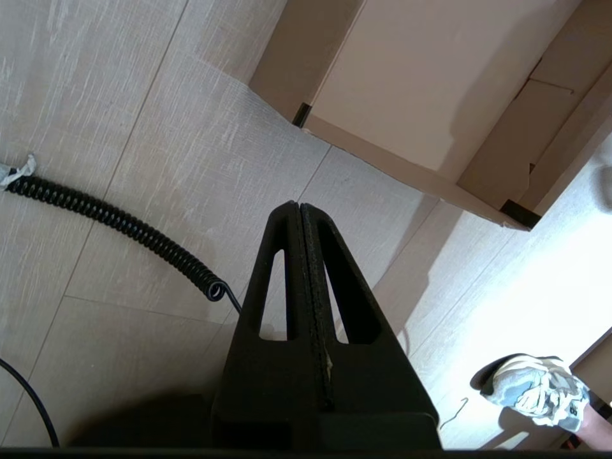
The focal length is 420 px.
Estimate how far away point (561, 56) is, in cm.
45.2
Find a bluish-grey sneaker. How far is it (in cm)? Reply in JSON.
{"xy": [533, 384], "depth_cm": 83.7}
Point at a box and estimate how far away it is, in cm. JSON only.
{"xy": [465, 91], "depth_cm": 46.4}
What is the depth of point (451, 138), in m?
0.494
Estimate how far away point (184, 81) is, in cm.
37.3
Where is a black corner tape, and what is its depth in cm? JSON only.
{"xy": [513, 209], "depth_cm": 46.4}
